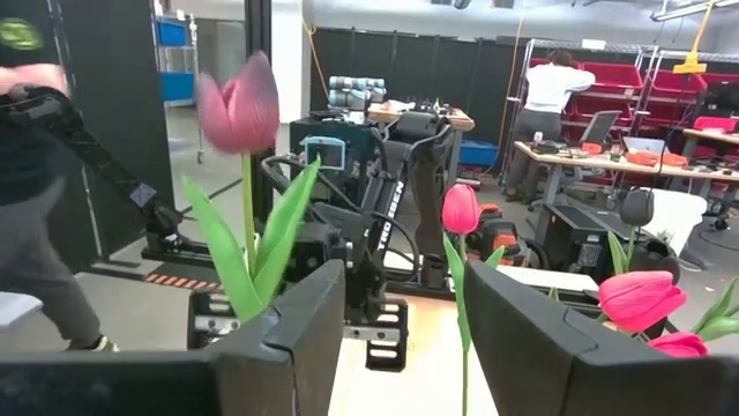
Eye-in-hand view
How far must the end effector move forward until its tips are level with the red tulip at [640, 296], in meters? 0.098
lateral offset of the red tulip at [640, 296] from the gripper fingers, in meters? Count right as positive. 0.154
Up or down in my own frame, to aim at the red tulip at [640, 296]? down
